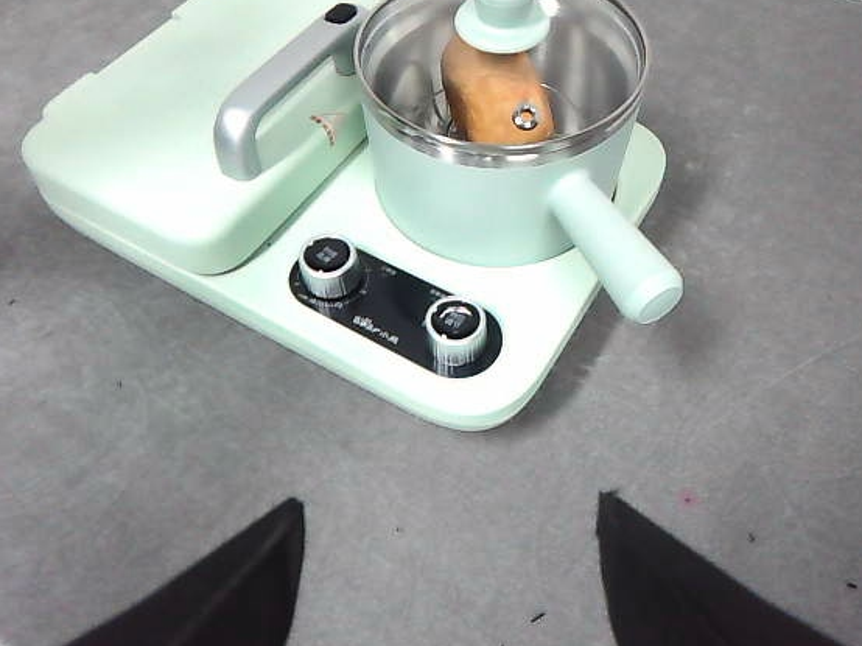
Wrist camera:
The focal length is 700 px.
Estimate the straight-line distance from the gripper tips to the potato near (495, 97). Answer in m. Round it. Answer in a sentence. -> The straight-line distance between the gripper tips and the potato near (495, 97) is 0.30 m.
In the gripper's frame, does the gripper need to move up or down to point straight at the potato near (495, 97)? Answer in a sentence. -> In the gripper frame, the vertical direction toward the potato near (495, 97) is up.
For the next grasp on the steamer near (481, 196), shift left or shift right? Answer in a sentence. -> From the hand's current position, the steamer near (481, 196) is to the right.
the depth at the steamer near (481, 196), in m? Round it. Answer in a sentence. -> The estimated depth of the steamer near (481, 196) from the camera is 0.37 m.
